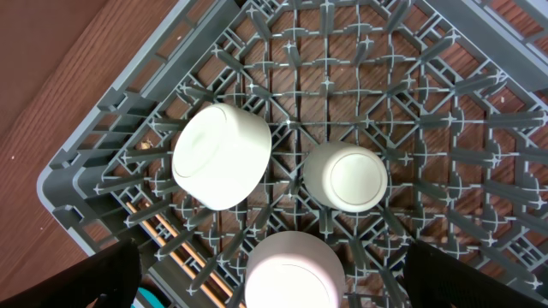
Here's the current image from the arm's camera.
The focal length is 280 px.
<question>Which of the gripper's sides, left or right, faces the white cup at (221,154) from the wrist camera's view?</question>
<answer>left</answer>
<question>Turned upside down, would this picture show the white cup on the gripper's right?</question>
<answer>yes</answer>
